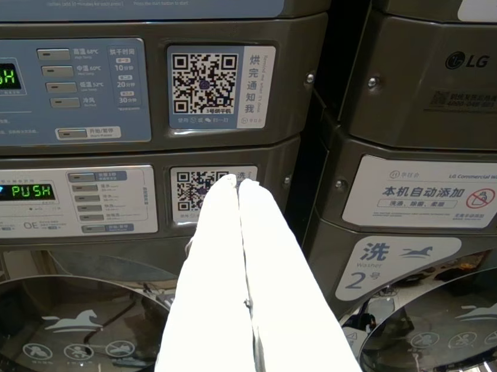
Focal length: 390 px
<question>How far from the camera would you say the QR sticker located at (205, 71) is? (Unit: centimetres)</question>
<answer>The depth is 36.4 centimetres.</answer>
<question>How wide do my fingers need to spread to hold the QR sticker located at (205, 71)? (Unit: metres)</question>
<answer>I'd estimate 0.062 metres.</answer>
